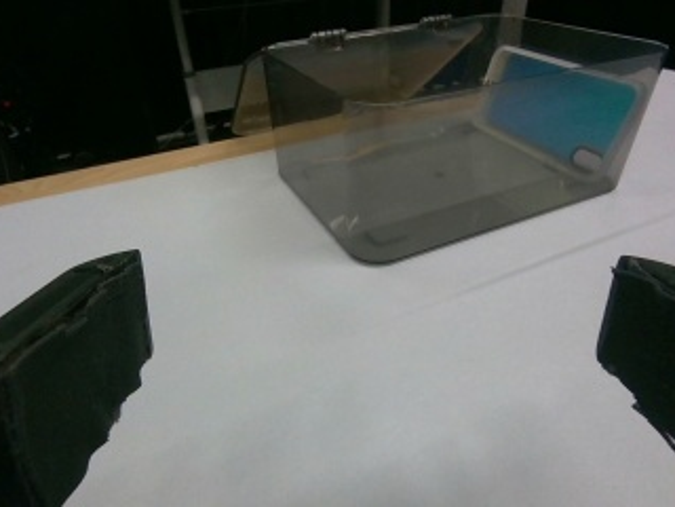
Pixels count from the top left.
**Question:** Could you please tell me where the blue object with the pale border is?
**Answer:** Inside the clear grey box

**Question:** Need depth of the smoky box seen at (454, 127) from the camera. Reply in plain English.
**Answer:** The smoky box seen at (454, 127) has a depth from the camera of 24.3 centimeters.

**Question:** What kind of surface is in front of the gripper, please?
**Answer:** A white tabletop with a wooden edge

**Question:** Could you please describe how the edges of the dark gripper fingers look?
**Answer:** The edges of the dark gripper fingers look ragged and torn.

